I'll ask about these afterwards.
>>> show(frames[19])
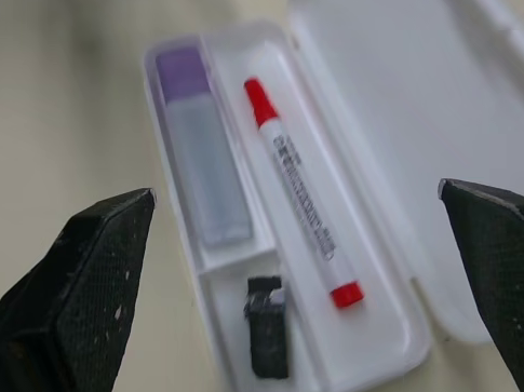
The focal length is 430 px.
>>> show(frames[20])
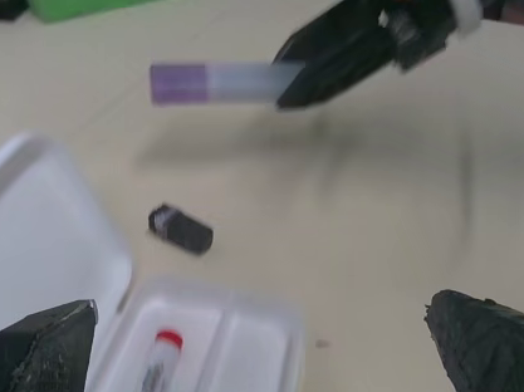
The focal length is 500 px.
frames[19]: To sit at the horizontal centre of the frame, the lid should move left.
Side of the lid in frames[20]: left.
